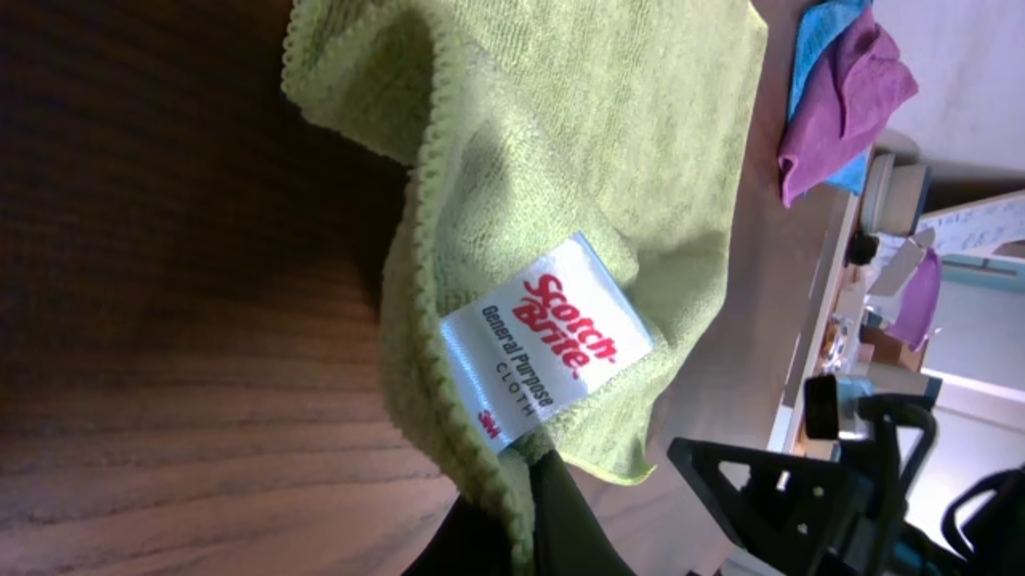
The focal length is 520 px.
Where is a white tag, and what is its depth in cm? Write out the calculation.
Pixel: (550, 335)
Endpoints: (502, 284), (576, 400)
Size in pixels = √((576 − 502)² + (400 − 284)²) = 138 px
Physical size ≈ 2.7 cm
Distance = focal length × physical size ÷ size in pixels = 520 × 2.7 ÷ 138 = 10.2 cm
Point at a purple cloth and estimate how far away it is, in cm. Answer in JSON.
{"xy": [862, 85], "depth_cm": 46.4}
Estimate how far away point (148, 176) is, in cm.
8.9
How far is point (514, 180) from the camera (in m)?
0.123
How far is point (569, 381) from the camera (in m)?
0.101
